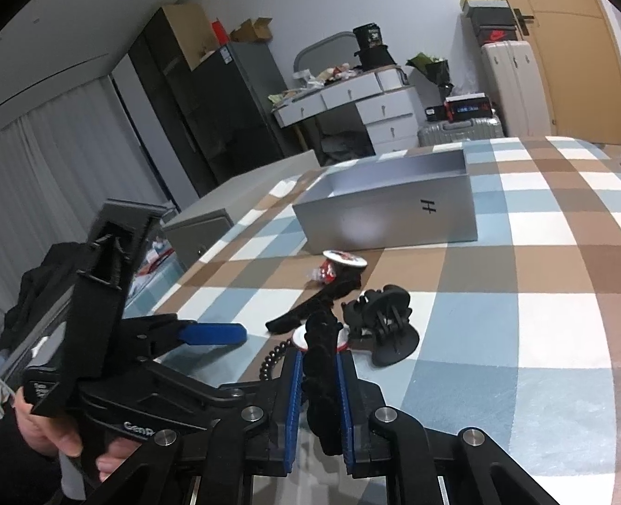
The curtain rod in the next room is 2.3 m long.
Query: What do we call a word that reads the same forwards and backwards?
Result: A word that reads the same in both directions is called a palindrome.
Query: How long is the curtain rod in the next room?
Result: The curtain rod in the next room is 2.3 m long.
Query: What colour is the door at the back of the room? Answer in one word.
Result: Tan
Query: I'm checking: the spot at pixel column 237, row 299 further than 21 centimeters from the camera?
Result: yes
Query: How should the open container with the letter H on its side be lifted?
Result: Grip one side wall gently
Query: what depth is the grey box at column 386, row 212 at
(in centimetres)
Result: Estimated at 26 centimeters.
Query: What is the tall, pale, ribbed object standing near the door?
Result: A suitcase
